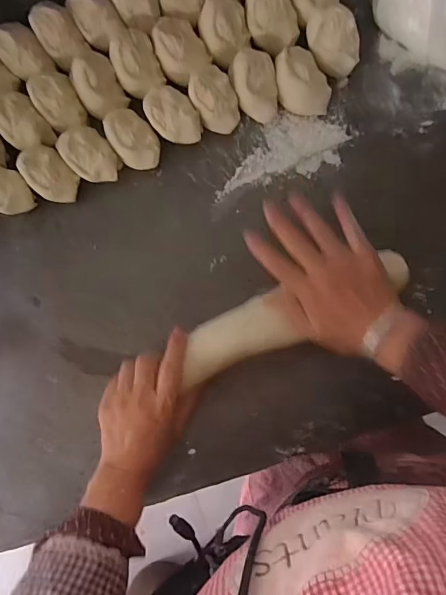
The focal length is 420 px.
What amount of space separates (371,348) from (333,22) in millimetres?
339

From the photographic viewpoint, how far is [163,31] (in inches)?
17.99

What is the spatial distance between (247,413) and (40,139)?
1.330 feet

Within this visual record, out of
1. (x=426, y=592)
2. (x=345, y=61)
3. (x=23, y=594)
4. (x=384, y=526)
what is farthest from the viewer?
(x=345, y=61)

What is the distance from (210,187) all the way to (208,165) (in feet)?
0.08

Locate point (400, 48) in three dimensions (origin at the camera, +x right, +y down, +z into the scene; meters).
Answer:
(0.201, -0.283, 0.473)

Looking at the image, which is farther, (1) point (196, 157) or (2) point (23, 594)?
(1) point (196, 157)

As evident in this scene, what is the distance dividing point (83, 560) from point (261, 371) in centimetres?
25.4

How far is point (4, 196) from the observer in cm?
49.2

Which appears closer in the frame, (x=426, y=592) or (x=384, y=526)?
(x=426, y=592)

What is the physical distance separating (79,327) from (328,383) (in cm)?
31.4

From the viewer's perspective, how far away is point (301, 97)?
1.509ft

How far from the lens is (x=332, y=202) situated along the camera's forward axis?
437 millimetres

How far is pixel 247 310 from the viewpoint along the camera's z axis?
1.470 feet

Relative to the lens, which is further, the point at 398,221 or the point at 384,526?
the point at 398,221

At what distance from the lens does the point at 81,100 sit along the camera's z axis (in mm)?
483

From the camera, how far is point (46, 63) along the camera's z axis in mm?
481

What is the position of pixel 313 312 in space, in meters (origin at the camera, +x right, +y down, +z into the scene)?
(0.093, 0.016, 0.428)

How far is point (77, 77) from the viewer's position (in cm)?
46.7

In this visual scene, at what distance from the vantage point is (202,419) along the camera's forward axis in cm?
51.1

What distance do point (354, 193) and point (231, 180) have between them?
0.481 feet

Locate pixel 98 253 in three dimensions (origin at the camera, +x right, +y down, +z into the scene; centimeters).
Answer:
(-15.6, -5.6, 52.3)

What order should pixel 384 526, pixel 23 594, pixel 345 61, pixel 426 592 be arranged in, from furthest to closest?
pixel 345 61 → pixel 23 594 → pixel 384 526 → pixel 426 592
